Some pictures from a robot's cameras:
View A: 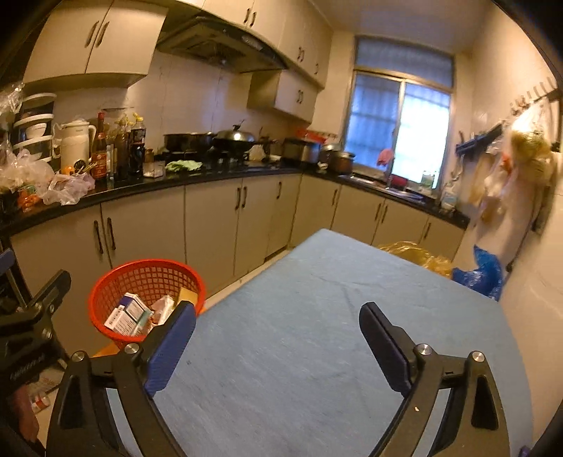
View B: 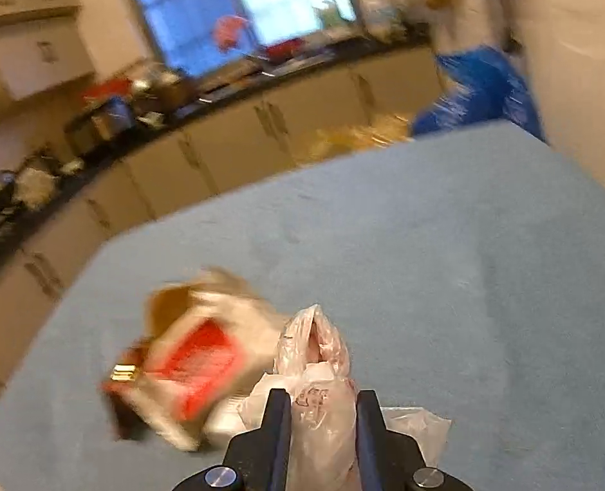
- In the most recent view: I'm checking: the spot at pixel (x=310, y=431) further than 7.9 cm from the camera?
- yes
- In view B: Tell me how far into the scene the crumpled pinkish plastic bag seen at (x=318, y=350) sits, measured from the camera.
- approx. 14.7 cm
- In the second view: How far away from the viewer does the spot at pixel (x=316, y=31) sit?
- approx. 189.4 cm
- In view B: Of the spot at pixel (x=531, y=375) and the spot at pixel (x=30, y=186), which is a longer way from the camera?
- the spot at pixel (x=30, y=186)
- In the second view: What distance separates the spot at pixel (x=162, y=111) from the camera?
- approx. 188.3 cm
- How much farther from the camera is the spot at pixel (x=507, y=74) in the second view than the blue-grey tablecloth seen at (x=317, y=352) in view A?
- 41.4 cm
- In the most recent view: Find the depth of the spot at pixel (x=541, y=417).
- approx. 16.6 cm
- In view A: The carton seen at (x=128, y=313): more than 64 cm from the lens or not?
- no
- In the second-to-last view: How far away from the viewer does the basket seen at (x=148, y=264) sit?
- approx. 36.5 cm
